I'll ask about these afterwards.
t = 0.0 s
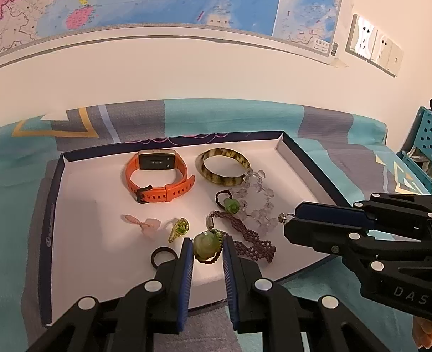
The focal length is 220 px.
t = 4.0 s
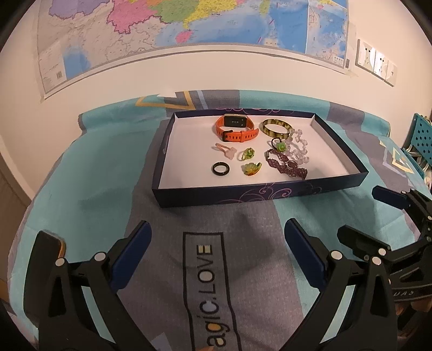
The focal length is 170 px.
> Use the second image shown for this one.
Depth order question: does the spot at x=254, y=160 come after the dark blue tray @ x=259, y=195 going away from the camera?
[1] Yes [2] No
[1]
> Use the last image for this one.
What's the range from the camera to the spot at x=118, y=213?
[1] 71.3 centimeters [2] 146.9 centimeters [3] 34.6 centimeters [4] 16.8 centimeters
[4]
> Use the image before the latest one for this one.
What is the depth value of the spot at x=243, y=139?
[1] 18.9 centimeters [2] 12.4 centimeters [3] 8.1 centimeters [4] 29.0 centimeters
[4]
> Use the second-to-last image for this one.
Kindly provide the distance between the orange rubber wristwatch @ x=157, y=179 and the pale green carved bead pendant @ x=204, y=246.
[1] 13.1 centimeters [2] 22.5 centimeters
[1]
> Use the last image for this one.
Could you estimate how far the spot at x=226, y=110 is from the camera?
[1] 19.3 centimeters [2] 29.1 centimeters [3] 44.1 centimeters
[2]
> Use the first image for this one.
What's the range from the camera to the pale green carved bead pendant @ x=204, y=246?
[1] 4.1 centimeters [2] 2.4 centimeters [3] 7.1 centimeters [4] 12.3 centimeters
[4]
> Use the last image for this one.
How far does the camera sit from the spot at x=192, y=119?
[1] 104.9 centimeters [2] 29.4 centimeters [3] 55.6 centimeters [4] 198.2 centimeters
[2]
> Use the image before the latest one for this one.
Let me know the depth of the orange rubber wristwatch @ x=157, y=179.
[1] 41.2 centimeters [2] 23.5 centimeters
[2]
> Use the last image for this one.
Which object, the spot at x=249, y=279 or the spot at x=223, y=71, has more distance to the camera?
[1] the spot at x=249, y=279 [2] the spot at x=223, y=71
[2]
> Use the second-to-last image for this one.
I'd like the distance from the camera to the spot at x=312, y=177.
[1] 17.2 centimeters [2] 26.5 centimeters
[2]
